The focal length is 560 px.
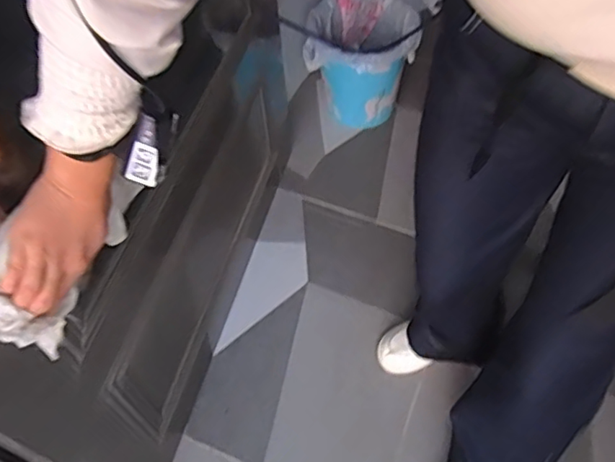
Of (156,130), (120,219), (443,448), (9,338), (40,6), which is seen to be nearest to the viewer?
(40,6)

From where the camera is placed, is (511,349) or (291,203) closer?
(511,349)

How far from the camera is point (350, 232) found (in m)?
1.33

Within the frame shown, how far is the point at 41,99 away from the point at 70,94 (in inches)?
1.38

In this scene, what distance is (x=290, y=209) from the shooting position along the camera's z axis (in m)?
1.39

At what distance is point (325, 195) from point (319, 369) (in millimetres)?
445

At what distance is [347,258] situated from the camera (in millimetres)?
1286

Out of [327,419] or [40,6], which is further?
[327,419]

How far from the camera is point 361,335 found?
3.870 feet

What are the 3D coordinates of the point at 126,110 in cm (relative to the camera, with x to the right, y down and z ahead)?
(-14.2, -9.5, 44.8)

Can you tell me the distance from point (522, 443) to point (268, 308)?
61.2 centimetres

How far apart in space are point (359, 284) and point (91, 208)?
798mm

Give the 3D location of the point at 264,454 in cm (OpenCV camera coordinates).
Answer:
(-8.0, 41.7, 107.2)

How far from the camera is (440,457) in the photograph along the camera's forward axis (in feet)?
3.48

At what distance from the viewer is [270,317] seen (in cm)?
123.3

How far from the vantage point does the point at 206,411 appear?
44.18 inches

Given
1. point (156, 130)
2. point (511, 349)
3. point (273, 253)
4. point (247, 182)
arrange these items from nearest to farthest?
1. point (156, 130)
2. point (511, 349)
3. point (247, 182)
4. point (273, 253)

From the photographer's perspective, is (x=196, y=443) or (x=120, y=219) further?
(x=196, y=443)

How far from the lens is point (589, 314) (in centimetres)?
55.7

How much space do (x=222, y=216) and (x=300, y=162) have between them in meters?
0.41

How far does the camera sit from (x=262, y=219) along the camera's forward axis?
134.7cm

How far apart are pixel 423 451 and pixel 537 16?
96.6 centimetres

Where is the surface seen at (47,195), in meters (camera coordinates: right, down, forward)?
(-0.225, -0.031, 0.497)
